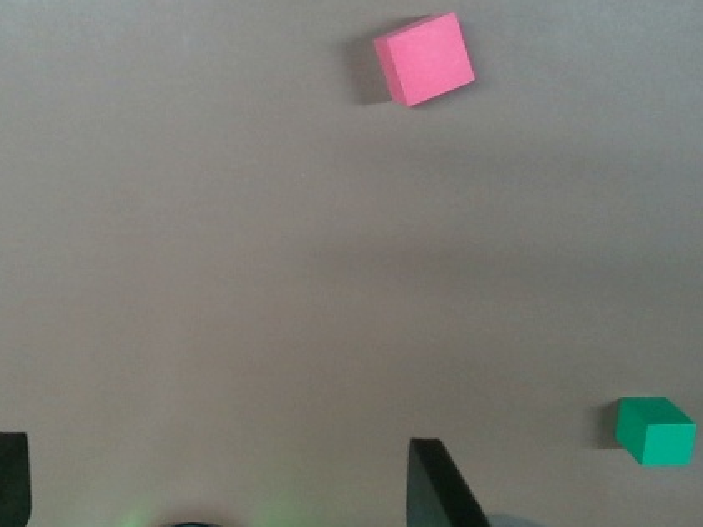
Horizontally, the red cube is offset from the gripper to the right.
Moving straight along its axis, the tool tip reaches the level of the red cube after 15.0 in.
